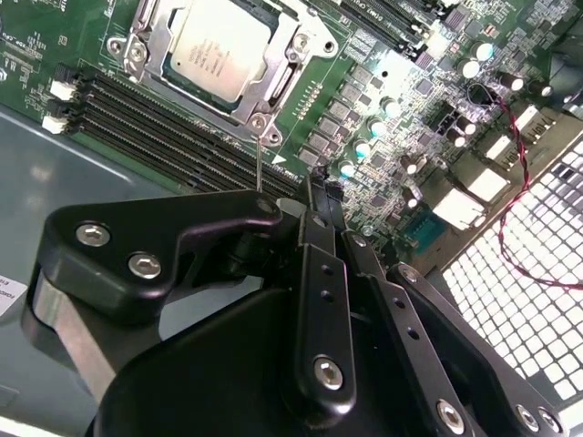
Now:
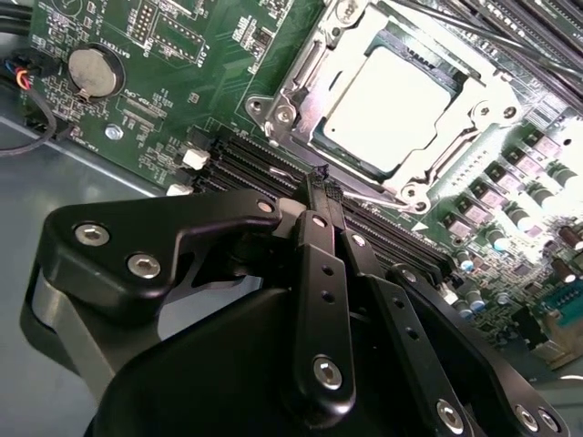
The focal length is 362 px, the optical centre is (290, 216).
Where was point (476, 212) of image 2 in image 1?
[319, 141]
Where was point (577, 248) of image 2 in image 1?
[409, 171]
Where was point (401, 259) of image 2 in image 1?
[267, 191]
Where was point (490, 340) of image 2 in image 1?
hidden
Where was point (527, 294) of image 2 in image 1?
[388, 226]
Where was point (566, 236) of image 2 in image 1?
[404, 163]
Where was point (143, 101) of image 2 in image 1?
[20, 44]
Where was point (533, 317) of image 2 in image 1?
[394, 247]
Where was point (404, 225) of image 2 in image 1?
[265, 158]
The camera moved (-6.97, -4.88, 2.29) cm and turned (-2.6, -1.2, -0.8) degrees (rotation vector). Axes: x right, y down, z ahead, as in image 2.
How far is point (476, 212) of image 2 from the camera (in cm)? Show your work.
In image 1: (319, 141)
Lens distortion: small
Without the rotation = (319, 141) rotated by (2.6, 1.2, 0.8) degrees = (328, 124)
Parallax in x = 328 - 476 = -148 px
Pixels from centre = 328 - 290 = 38 px
Depth = (focal length × move right - pixels from centre × move ahead) / parallax = (362 × (-6.97) - 38 × 2.29) / (-148) = (-2523.14 - 87.02) / (-148) = -2610.16 / (-148) = 17.6 cm
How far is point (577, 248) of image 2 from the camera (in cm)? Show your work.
In image 1: (409, 171)
Lens distortion: small
Without the rotation = (409, 171) rotated by (2.6, 1.2, 0.8) degrees = (419, 156)
Parallax in x = 419 - 577 = -158 px
Pixels from centre = 419 - 290 = 129 px
Depth = (focal length × move right - pixels from centre × move ahead) / parallax = (362 × (-6.97) - 129 × 2.29) / (-158) = (-2523.14 - 295.41) / (-158) = -2818.55 / (-158) = 17.8 cm
